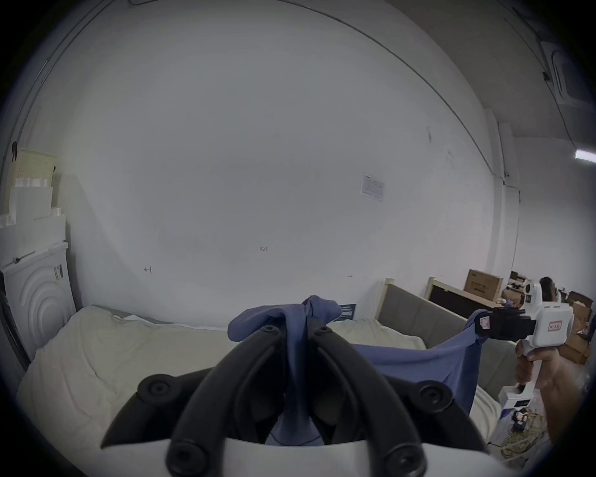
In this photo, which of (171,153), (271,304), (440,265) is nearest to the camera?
(171,153)

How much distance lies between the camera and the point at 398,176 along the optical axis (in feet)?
4.07

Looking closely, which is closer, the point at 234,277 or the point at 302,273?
the point at 234,277

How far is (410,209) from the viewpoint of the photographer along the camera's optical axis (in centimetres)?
133.5

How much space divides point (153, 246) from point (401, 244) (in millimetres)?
1703

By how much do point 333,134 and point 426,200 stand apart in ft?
3.60

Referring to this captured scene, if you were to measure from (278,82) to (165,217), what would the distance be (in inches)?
39.84

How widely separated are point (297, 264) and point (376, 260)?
0.62m

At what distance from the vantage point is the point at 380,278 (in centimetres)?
131.0

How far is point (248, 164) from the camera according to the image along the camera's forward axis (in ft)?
2.89

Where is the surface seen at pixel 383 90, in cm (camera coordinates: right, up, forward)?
(71.3, 125.1, 109.8)

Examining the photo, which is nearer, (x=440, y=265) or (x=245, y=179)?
(x=245, y=179)

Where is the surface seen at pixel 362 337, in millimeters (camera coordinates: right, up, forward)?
(397, -610, 975)

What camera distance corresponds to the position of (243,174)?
2.888ft

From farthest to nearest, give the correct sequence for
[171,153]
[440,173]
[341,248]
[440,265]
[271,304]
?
[440,265] > [440,173] > [341,248] > [271,304] > [171,153]

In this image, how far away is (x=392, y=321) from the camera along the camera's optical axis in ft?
3.55

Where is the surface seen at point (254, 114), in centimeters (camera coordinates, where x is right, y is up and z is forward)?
(-23.9, 68.4, 84.4)

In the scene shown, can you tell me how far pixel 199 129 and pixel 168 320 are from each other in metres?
1.07

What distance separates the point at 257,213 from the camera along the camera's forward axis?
0.93 meters

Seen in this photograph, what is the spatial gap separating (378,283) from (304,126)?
1219 millimetres

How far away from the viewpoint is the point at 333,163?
1.04 m

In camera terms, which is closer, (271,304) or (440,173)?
(271,304)

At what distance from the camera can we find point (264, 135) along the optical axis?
0.88 metres
